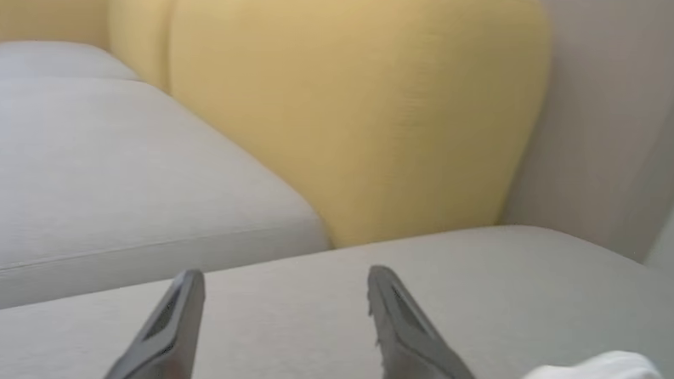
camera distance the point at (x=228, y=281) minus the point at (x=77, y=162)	-217 mm.
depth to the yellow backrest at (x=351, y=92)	639 mm.
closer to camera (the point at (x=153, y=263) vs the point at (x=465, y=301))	The point at (x=465, y=301).
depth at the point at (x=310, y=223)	625 mm.
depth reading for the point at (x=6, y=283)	376 mm.
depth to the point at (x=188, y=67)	1235 mm.
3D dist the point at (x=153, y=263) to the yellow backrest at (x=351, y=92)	372 mm.
